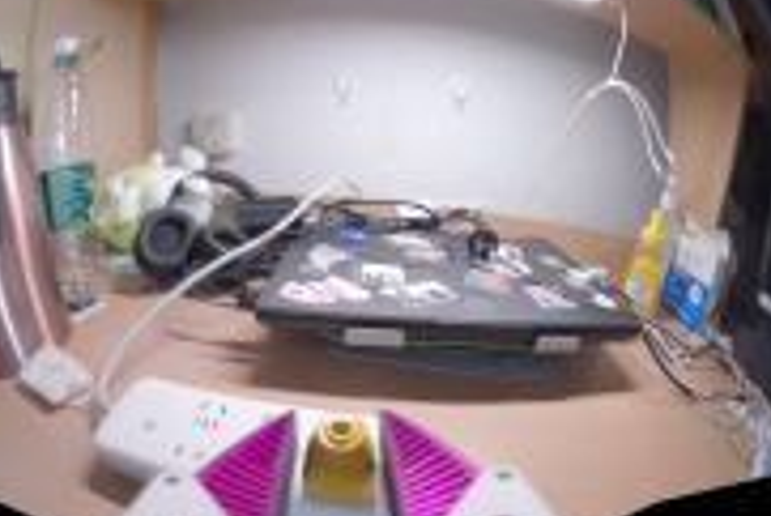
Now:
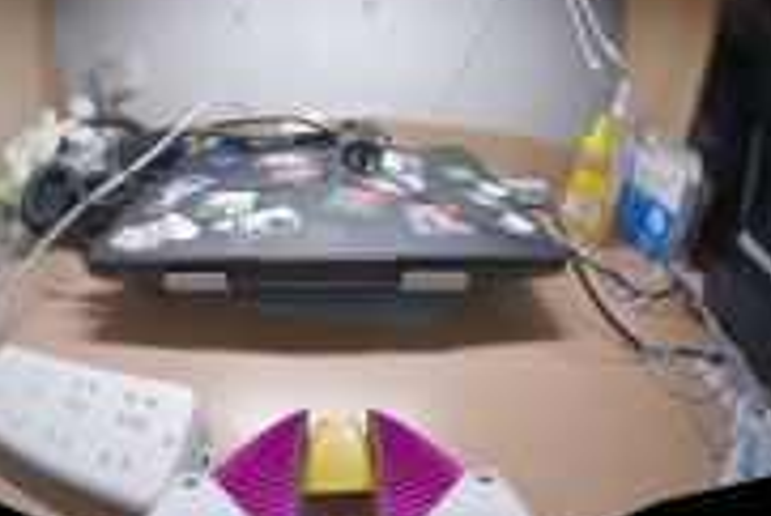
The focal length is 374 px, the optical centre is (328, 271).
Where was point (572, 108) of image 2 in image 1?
[624, 199]
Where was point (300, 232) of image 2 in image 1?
[457, 302]
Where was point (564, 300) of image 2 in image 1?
[632, 362]
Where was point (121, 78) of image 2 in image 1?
[221, 137]
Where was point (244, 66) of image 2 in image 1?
[344, 146]
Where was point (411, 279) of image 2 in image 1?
[542, 343]
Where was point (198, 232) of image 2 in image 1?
[368, 295]
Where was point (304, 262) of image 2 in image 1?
[468, 326]
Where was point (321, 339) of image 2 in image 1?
[466, 392]
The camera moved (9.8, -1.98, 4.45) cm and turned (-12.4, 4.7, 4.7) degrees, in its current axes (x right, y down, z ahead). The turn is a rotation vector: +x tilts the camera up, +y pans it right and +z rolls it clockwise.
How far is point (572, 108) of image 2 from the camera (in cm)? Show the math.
Same point in image 1: (624, 199)
Lens distortion: too large to triangulate
Estimated depth: about 56.2 cm
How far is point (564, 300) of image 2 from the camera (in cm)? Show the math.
Same point in image 1: (632, 362)
Lens distortion: too large to triangulate
Estimated depth: about 28.3 cm
